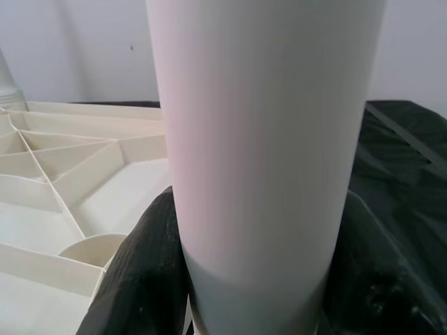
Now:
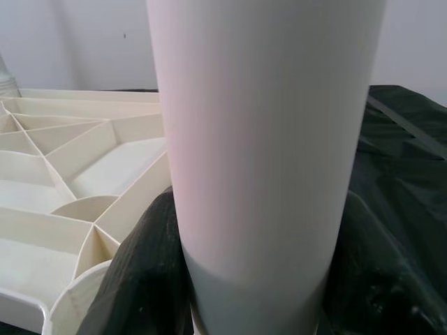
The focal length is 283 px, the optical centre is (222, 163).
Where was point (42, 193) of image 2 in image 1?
[49, 223]
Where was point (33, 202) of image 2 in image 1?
[40, 233]
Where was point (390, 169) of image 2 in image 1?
[406, 199]
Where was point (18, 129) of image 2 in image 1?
[25, 149]
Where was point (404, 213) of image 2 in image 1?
[424, 252]
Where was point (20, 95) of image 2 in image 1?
[28, 109]
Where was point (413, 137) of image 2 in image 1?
[429, 162]
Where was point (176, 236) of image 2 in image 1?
on the gripper
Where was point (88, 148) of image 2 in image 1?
[95, 171]
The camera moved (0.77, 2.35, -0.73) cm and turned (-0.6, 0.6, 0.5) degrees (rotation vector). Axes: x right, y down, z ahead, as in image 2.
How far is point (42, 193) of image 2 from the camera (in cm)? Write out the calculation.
Same point in image 1: (49, 223)
Lens distortion: small
Corrected for the turn = (49, 223) rotated by (0.6, -0.6, -0.5) degrees = (46, 222)
Shift in y = 222 - 193 = 29 px
Pixels from centre = 222 - 163 = 59 px
Depth = (focal length * move down - pixels from centre * move ahead) / shift = (283 * 2.35 - 59 * (-0.73)) / 29 = (665.05 - (-43.07)) / 29 = 708.12 / 29 = 24.4 cm
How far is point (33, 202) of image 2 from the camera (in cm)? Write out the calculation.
Same point in image 1: (40, 233)
Lens distortion: small
Corrected for the turn = (40, 233) rotated by (0.6, -0.6, -0.5) degrees = (37, 232)
Shift in y = 232 - 202 = 30 px
Pixels from centre = 232 - 163 = 69 px
Depth = (focal length * move down - pixels from centre * move ahead) / shift = (283 * 2.35 - 69 * (-0.73)) / 30 = (665.05 - (-50.37)) / 30 = 715.42 / 30 = 23.8 cm
